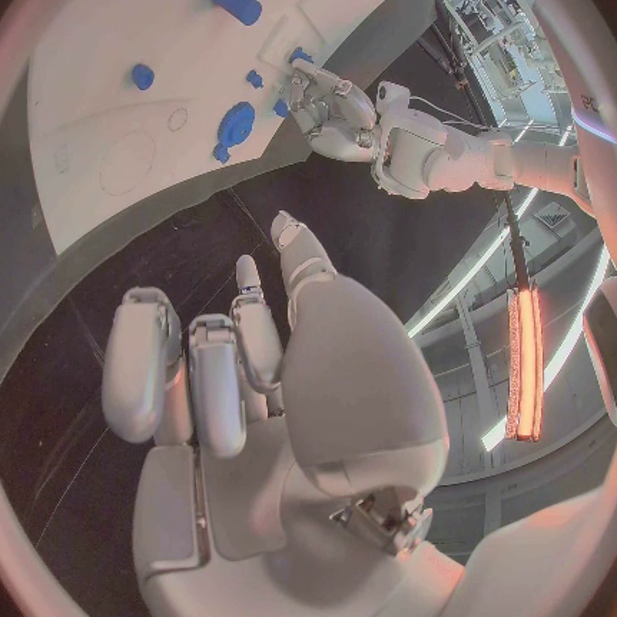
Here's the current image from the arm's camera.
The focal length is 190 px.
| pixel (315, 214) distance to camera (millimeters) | 991 |
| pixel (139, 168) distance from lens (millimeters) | 133 |
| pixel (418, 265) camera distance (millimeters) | 1147 |
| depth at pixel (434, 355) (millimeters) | 2468 |
